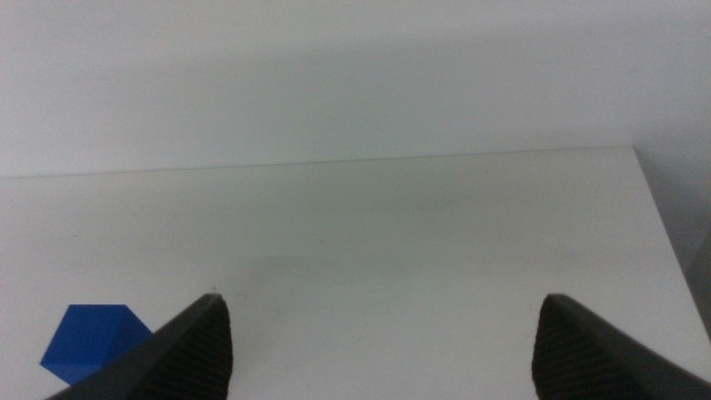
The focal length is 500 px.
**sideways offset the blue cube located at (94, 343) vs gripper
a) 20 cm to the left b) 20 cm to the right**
a

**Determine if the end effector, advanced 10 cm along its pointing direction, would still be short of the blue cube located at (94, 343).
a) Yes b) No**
a

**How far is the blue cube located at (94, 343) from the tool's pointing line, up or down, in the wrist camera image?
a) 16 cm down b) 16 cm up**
a

